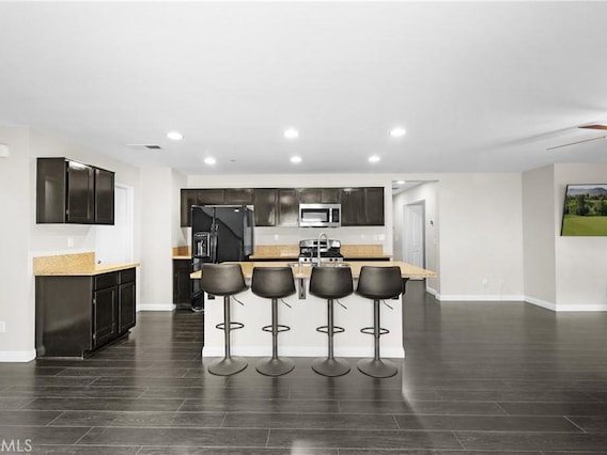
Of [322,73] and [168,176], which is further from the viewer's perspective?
[168,176]

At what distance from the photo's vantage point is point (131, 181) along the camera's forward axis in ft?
19.1

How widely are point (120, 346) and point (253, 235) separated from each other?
2.97 metres

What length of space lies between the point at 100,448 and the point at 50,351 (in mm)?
2116

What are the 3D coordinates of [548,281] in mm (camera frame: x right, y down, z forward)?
(4035, 887, 5950)

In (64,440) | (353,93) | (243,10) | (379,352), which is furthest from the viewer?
(379,352)

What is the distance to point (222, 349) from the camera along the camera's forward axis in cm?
385

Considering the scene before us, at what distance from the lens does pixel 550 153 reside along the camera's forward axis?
16.6 ft

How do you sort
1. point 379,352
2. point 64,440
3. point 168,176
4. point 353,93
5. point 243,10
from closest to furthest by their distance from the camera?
point 243,10 < point 64,440 < point 353,93 < point 379,352 < point 168,176

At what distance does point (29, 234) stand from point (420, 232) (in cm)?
791

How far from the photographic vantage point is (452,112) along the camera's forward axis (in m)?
3.33

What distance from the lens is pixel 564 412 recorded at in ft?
8.48

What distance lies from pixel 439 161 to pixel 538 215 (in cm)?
212

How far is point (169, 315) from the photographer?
224 inches

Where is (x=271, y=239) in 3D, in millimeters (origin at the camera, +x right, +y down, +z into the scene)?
(-599, 231, 6879)

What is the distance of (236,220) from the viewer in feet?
19.3

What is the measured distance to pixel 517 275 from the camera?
6.58 m

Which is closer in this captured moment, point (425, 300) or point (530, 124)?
point (530, 124)

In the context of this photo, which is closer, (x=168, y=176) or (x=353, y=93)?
(x=353, y=93)

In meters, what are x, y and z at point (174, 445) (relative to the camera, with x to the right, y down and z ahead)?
(-0.79, 1.33, 2.22)

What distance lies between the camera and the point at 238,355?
385cm

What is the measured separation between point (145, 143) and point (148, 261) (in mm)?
2398

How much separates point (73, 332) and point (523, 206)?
713 centimetres
